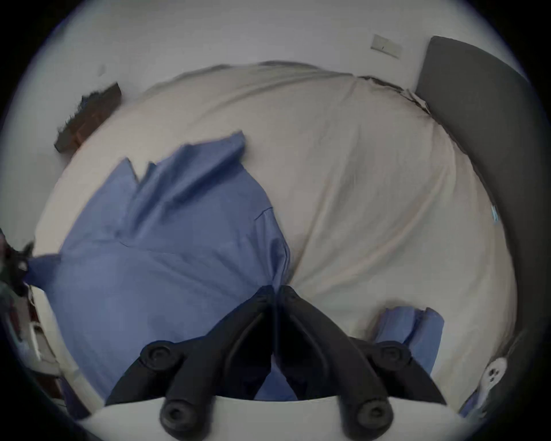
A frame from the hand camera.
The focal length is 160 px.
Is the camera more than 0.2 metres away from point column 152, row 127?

Yes

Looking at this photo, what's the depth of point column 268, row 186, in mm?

Estimated at 181 millimetres.

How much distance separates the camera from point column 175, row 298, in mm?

Roughly 122 millimetres from the viewpoint.

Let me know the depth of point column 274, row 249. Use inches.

It's roughly 5.6 inches from the lens.

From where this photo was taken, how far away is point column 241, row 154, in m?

Point column 241, row 154 sits about 0.211 metres away.

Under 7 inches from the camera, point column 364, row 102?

No

